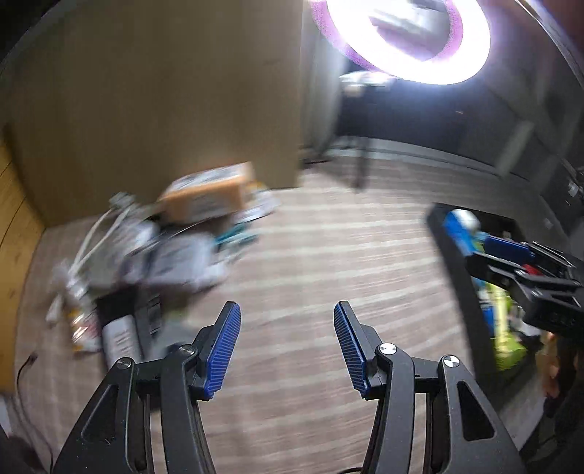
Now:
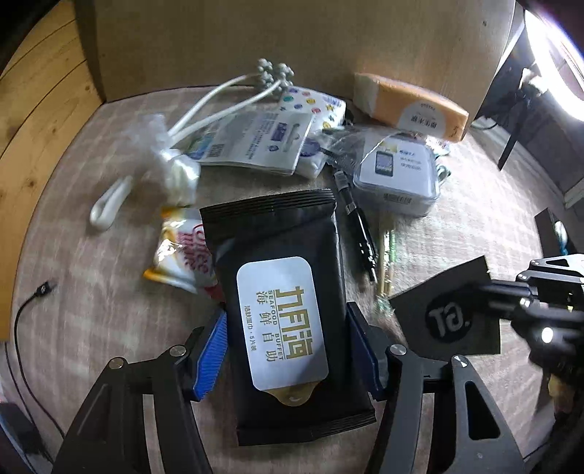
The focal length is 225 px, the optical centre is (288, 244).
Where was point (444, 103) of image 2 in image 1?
[221, 184]
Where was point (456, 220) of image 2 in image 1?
[254, 279]
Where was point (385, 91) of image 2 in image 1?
[170, 202]
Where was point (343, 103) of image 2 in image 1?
[150, 222]
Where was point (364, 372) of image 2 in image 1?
on the gripper
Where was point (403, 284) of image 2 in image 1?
hidden
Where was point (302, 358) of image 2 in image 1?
hidden
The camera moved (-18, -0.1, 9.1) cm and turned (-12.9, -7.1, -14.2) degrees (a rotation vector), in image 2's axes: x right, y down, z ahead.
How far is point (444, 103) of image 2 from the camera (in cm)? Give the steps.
Same point in image 1: (221, 184)
Lens distortion: too large to triangulate
Estimated depth ≈ 15.1 cm
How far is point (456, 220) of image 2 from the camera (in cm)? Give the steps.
Same point in image 1: (254, 279)
Lens distortion: too large to triangulate
Estimated depth ≈ 18.1 cm
